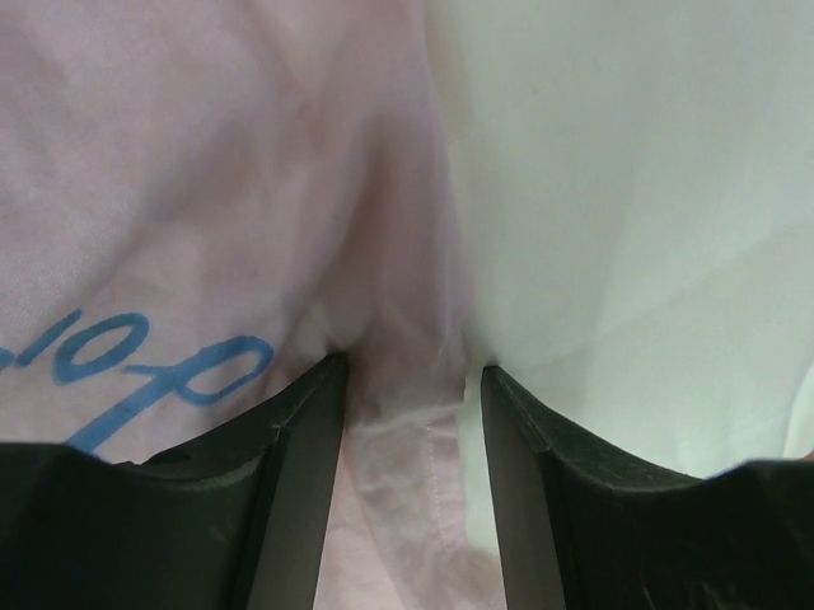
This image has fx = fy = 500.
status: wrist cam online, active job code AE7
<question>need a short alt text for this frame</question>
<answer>Gripper closing on pale pink fabric</answer>
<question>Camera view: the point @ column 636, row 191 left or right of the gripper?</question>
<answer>right</answer>
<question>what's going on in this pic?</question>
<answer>Two black gripper fingers are on either side of a fold of light pink cloth with blue lettering, with a pale whitish surface to the right.</answer>
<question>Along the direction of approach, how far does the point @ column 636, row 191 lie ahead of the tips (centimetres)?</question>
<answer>approx. 1.7 cm</answer>
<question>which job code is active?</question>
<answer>AE7</answer>
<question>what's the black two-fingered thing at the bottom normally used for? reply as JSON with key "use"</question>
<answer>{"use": "gripping and picking up objects"}</answer>
